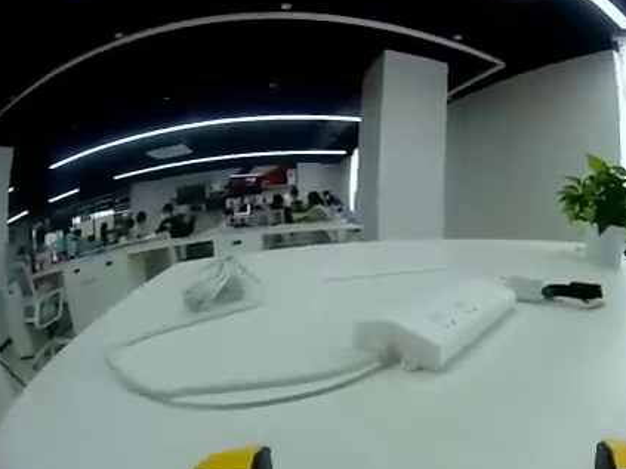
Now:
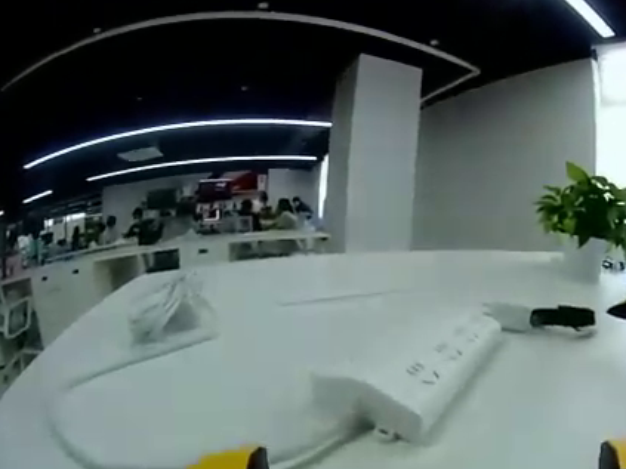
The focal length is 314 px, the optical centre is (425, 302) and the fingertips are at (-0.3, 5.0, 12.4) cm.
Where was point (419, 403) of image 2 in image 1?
[439, 339]
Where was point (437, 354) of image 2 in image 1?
[455, 308]
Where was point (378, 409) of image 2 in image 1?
[405, 344]
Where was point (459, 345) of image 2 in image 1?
[476, 304]
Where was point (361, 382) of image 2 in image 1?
[393, 323]
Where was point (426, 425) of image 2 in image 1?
[444, 356]
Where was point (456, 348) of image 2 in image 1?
[473, 305]
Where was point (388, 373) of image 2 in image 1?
[414, 318]
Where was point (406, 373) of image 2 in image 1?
[429, 319]
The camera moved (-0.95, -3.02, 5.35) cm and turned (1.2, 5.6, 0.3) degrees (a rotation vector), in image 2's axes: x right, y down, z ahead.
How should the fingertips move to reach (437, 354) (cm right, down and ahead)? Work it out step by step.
Same point in image 1: (455, 308)
Lens distortion: small
Without the rotation = (455, 308) rotated by (-1.2, -5.6, -0.3) degrees = (424, 314)
Parallax in y = 314 − 354 = -40 px
Pixels from centre = 314 − 302 = 12 px
Depth = (focal length × move down − pixels from centre × move ahead) ÷ parallax = (314 × (-3.02) − 12 × 5.35) ÷ (-40) = (-948.28 − 64.2) ÷ (-40) = -1012.48 ÷ (-40) = 25.3 cm
Right of the camera = (x − centre x) × depth ÷ focal length = (437 − 425) × 25.3 ÷ 314 = 1.0 cm
Down from the camera = (y − centre y) × depth ÷ focal length = (354 − 302) × 25.3 ÷ 314 = 4.2 cm
From the fingertips = (right, down, depth) − fingertips = (1.0, 4.2, 25.3) − (-0.3, 5.0, 12.4) = (1.3, -0.8, 12.9) cm
Between the fingers? no
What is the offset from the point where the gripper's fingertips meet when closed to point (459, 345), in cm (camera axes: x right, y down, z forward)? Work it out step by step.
Same point in image 1: (476, 304)
Lens distortion: small
Without the rotation = (476, 304) rotated by (-1.2, -5.6, -0.3) degrees = (445, 310)
Parallax in y = 310 − 345 = -35 px
Pixels from centre = 310 − 302 = 8 px
Depth = (focal length × move down − pixels from centre × move ahead) ÷ parallax = (314 × (-3.02) − 8 × 5.35) ÷ (-35) = (-948.28 − 42.8) ÷ (-35) = -991.08 ÷ (-35) = 28.3 cm
Right of the camera = (x − centre x) × depth ÷ focal length = (459 − 425) × 28.3 ÷ 314 = 3.1 cm
Down from the camera = (y − centre y) × depth ÷ focal length = (345 − 302) × 28.3 ÷ 314 = 3.9 cm
From the fingertips = (right, down, depth) − fingertips = (3.1, 3.9, 28.3) − (-0.3, 5.0, 12.4) = (3.4, -1.1, 15.9) cm
Between the fingers? no
